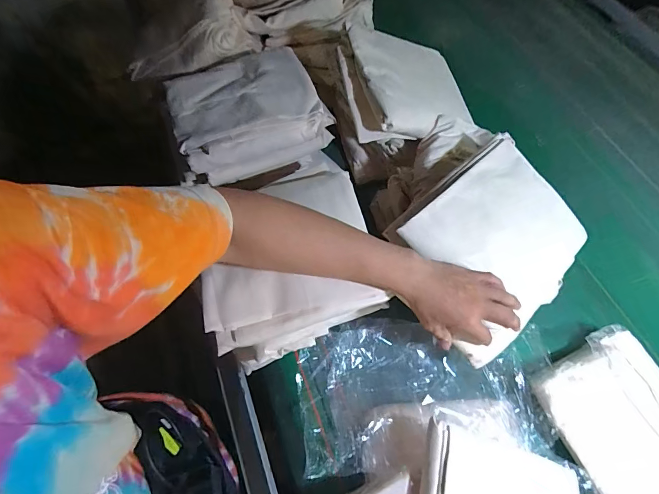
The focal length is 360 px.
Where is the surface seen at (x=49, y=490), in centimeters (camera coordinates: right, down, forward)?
(-17.1, 14.8, 22.1)

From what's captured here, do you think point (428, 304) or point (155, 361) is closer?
point (428, 304)

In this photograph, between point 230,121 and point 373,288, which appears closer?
point 373,288

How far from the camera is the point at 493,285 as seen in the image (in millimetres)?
463

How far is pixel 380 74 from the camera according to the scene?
576 mm

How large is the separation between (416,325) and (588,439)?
0.272 meters

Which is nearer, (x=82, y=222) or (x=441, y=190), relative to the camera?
(x=82, y=222)

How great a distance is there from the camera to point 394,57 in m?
0.610

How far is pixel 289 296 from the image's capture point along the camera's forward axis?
0.442 m

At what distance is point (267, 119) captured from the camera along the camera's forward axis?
1.759 ft

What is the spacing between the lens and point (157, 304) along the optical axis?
0.332 metres

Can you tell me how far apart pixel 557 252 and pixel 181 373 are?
75.9 centimetres

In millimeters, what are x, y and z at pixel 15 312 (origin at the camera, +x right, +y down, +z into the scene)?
(-184, 38, 213)

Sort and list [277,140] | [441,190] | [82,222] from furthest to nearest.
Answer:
[277,140]
[441,190]
[82,222]

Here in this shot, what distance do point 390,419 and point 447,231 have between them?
26.9 cm

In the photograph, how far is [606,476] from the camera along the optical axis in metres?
0.485

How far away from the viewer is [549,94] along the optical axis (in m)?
0.932

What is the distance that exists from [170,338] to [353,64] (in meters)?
0.656

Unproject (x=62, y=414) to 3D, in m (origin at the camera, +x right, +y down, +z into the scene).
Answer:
(-0.182, 0.114, 0.247)

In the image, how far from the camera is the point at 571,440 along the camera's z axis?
49.9cm

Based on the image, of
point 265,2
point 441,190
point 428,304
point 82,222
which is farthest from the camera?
point 265,2

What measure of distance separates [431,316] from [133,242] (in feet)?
1.083

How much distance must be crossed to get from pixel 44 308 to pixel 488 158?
538 millimetres
